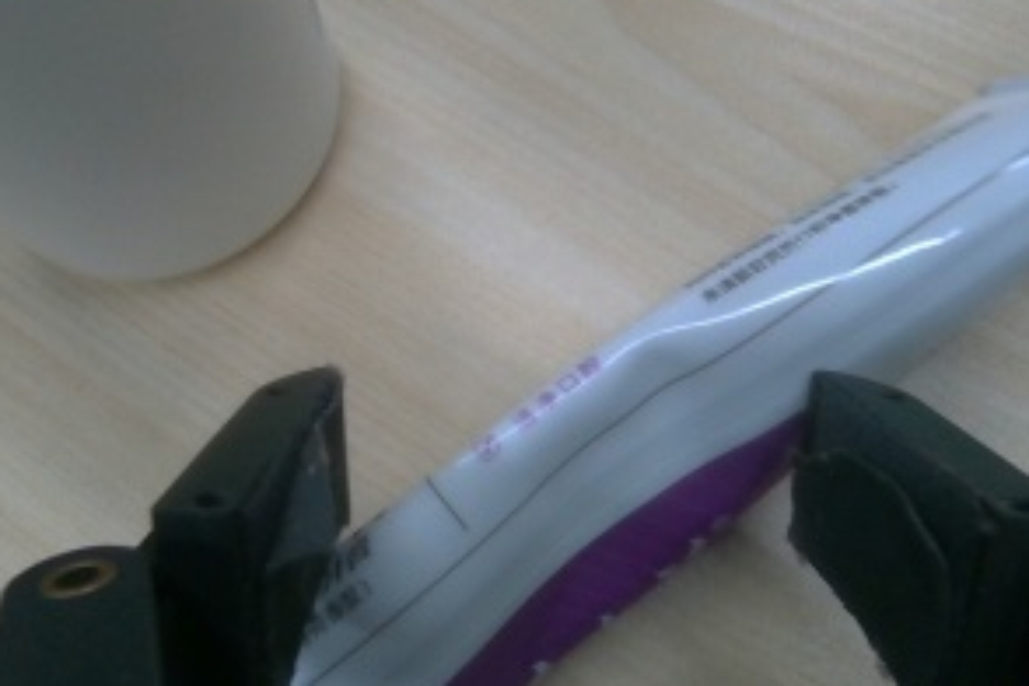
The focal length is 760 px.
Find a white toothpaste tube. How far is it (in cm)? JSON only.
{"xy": [537, 533], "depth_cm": 9.8}
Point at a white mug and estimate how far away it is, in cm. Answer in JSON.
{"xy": [92, 85], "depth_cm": 9.5}
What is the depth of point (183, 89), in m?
0.105
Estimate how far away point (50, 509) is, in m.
0.136
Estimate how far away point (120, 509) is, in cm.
13.5
